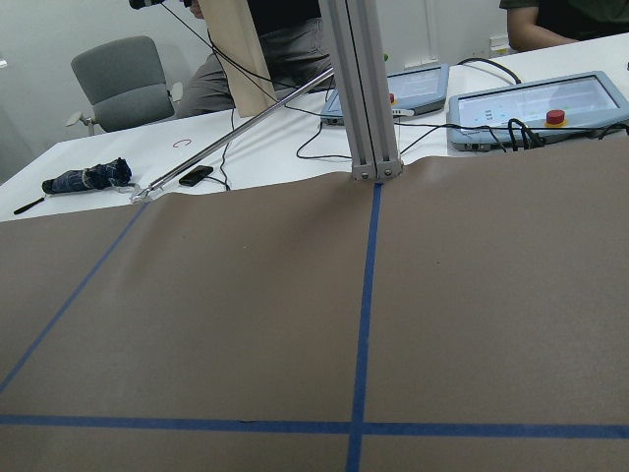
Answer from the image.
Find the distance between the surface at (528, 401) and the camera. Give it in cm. 34 cm
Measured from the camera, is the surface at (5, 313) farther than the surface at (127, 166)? no
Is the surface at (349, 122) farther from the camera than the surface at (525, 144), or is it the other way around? the surface at (525, 144)
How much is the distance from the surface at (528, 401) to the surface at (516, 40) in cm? 144 cm
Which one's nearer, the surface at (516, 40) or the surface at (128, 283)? the surface at (128, 283)
